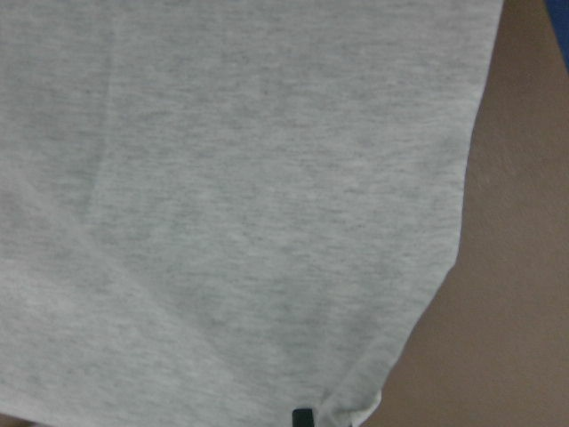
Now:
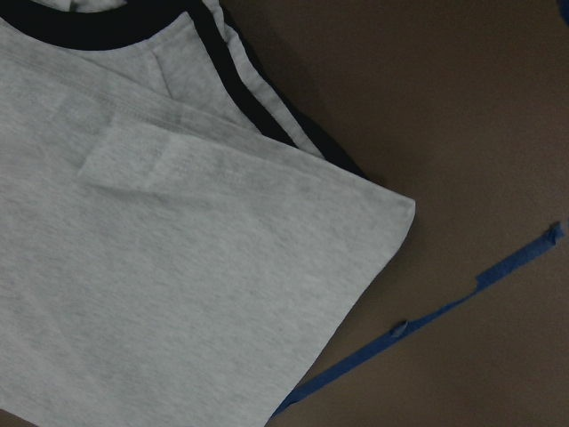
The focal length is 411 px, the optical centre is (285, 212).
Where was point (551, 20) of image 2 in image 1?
out of view
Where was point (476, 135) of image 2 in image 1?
out of view
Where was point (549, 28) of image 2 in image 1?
out of view
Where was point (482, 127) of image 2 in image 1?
out of view
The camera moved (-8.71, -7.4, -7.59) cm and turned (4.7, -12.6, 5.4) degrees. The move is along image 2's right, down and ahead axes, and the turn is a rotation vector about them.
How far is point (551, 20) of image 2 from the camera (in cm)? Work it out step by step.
Match in image 1: out of view, so can't triangulate
Estimated depth ≈ 20.7 cm
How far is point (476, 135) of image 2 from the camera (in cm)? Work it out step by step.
Match in image 1: out of view, so can't triangulate
Estimated depth ≈ 23.0 cm
